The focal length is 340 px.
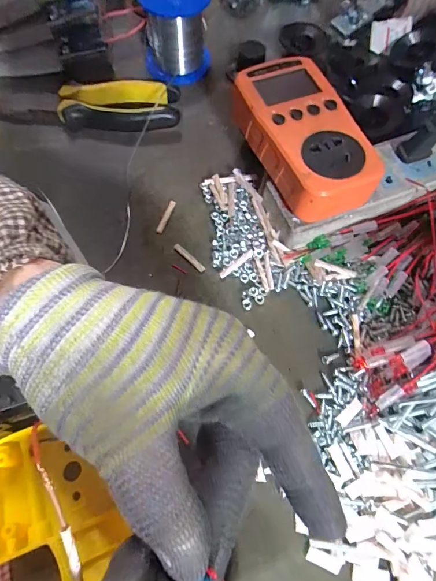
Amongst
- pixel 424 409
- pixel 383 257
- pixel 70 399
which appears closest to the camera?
pixel 70 399

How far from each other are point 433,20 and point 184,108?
0.232 m

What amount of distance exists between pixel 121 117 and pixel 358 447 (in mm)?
302

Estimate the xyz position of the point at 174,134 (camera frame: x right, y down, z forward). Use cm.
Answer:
(-3.8, -13.7, 30.2)

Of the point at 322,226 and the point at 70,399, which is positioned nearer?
the point at 70,399

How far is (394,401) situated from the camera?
0.212 meters

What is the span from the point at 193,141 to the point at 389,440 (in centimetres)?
27.1

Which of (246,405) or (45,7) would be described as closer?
(246,405)

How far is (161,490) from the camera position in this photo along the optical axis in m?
0.112

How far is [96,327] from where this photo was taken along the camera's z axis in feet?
0.383

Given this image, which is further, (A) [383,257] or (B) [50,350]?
(A) [383,257]

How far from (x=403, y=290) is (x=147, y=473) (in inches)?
8.52

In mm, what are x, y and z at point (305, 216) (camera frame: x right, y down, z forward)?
(58, -49, 226)

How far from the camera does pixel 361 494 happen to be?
19.8 cm

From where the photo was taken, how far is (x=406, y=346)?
21.5cm

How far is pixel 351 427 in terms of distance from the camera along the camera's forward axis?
214 mm

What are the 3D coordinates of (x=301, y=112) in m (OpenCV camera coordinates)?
(0.055, -0.117, 0.225)

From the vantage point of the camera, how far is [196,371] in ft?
0.402

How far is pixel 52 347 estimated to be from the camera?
4.42 inches

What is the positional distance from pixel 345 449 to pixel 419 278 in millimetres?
128

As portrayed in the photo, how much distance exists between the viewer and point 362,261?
25.3cm

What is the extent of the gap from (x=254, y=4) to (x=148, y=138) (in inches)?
8.04

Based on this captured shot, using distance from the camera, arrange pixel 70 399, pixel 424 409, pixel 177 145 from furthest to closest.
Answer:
pixel 177 145, pixel 424 409, pixel 70 399
